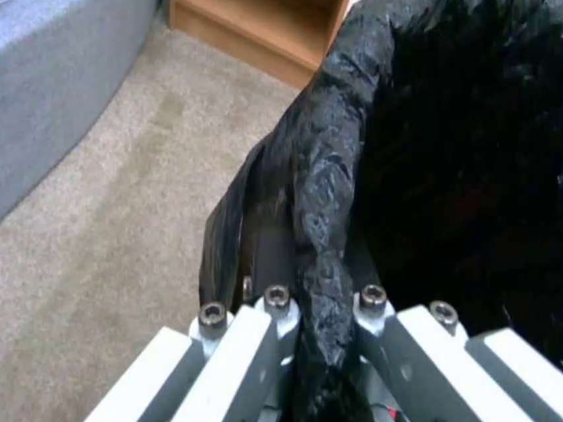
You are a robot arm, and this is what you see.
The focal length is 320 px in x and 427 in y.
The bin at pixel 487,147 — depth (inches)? 8 inches.
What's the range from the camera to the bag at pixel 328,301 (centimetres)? About 9 centimetres from the camera.
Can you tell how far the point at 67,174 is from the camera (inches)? Maybe 19 inches.
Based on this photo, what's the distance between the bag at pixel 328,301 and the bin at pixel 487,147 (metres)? Somewhere around 0.16 metres.
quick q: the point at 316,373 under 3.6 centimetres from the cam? no
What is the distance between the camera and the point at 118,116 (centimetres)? Roughly 59 centimetres.
